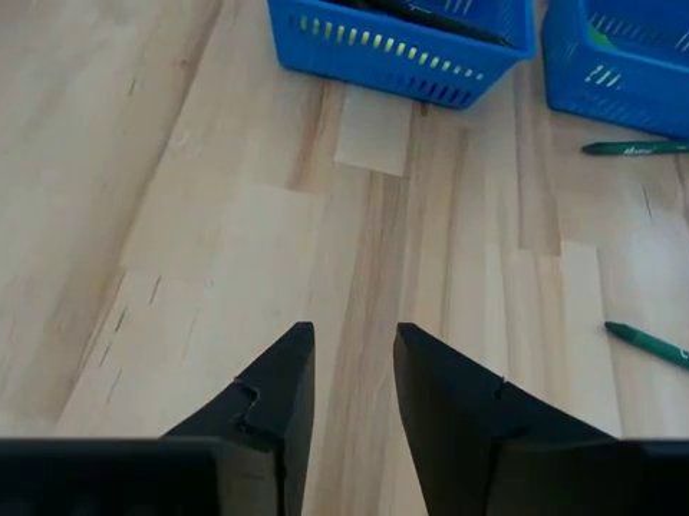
Q1. If the gripper has to get closer to the blue bin at (345, 43), which way should it move vertically in the image, down or up?
A1. Up.

Q2. The blue bin at (345, 43) is the target. Which way does the green crayon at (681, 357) have to move in the image to reach it, right or left?
A2. Left.

Q3. For reaching the blue bin at (345, 43), does the green crayon go up or down in the picture?
A3. Up.

